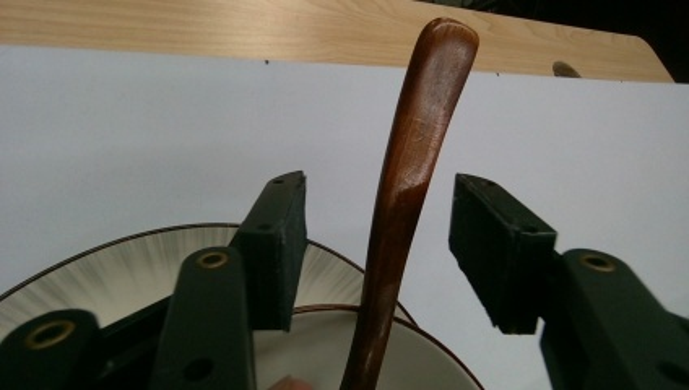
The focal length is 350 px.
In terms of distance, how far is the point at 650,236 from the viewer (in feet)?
0.963

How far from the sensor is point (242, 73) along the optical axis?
0.203m

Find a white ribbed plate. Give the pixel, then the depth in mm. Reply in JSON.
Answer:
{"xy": [122, 264], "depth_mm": 121}

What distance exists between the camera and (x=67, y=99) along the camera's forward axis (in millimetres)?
162

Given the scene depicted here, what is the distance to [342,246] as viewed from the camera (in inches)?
7.30

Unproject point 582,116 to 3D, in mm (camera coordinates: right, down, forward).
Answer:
(224, -74, 329)

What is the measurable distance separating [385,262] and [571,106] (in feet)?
1.106

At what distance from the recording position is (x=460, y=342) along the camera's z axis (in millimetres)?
190

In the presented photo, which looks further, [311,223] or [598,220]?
[598,220]

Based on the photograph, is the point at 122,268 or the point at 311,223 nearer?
the point at 122,268

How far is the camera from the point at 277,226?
0.073 meters

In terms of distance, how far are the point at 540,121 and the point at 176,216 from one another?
290mm

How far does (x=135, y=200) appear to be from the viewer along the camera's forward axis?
0.157m

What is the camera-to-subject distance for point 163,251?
12.6cm

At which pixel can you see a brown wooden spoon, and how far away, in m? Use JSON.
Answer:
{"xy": [407, 187], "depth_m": 0.086}

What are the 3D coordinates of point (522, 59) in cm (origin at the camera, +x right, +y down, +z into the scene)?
(18.9, -14.4, 37.2)

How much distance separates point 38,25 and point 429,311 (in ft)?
0.876

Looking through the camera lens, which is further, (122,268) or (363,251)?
(363,251)

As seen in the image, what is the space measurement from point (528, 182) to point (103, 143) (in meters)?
0.269
